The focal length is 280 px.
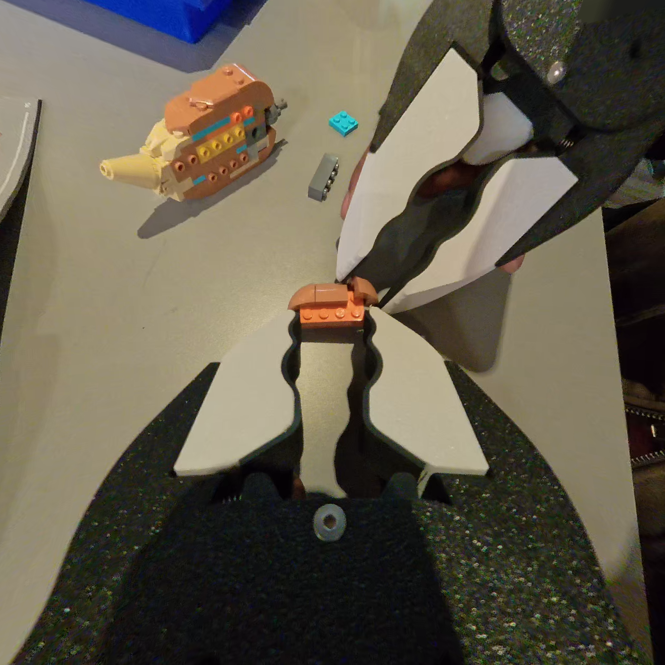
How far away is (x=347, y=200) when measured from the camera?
17.0cm

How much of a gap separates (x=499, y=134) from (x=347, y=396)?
0.457 ft

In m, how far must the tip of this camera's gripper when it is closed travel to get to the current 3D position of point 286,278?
0.040

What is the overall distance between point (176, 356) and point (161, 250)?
63mm

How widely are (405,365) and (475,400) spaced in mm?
22

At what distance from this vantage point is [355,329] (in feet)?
0.529

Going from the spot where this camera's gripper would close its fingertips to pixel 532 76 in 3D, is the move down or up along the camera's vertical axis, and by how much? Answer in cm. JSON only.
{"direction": "up", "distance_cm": 8.0}

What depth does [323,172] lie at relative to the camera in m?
0.184

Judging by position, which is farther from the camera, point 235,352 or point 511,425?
point 235,352

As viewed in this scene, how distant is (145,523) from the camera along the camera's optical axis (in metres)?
0.053

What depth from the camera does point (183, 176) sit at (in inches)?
5.91

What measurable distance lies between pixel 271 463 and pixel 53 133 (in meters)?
0.242

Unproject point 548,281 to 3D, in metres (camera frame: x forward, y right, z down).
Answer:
(0.193, 0.149, -0.035)

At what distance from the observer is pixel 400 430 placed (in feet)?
0.232

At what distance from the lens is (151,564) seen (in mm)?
45

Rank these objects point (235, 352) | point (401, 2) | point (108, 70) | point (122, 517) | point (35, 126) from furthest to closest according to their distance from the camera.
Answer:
point (401, 2), point (108, 70), point (35, 126), point (235, 352), point (122, 517)

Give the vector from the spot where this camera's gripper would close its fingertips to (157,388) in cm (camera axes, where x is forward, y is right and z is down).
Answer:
(-0.8, -8.5, 3.7)

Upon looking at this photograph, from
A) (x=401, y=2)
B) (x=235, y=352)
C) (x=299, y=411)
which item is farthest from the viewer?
(x=401, y=2)

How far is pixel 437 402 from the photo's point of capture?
0.257 feet

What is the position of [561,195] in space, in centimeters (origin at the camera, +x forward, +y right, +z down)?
(11.0, 9.0, -5.4)

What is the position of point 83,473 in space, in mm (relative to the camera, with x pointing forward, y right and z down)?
(121, -108, 61)

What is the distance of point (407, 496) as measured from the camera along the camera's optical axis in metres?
0.057

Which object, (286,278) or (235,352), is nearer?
(235,352)

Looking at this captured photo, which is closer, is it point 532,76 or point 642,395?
point 532,76

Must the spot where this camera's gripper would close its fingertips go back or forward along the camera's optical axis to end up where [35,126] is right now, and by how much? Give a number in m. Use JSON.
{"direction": "forward", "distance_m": 0.025}

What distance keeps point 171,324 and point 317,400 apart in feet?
0.284

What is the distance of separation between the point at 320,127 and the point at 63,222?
17.5 cm
